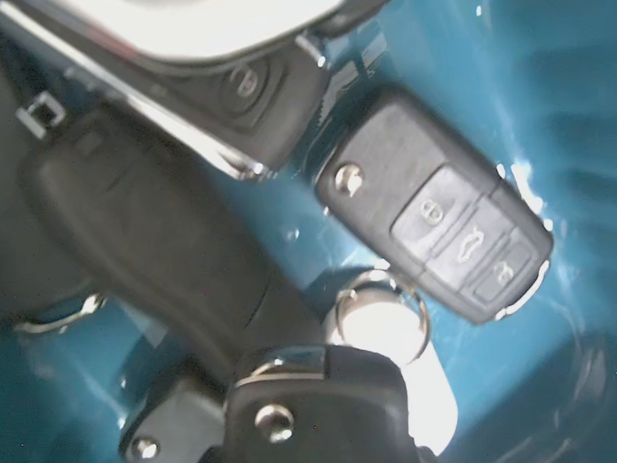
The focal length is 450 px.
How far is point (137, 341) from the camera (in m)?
0.12
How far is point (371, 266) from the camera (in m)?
0.12
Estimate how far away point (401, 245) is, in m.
0.12
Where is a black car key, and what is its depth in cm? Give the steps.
Pixel: (406, 182)
Endpoints: (348, 133), (531, 292)
Span in the image = √((531 − 348)² + (292 − 133)²) = 242 px
Real span ≈ 6.5 cm
Depth = focal length × real span / span in the image = 450 × 6.5 / 242 = 12.1 cm
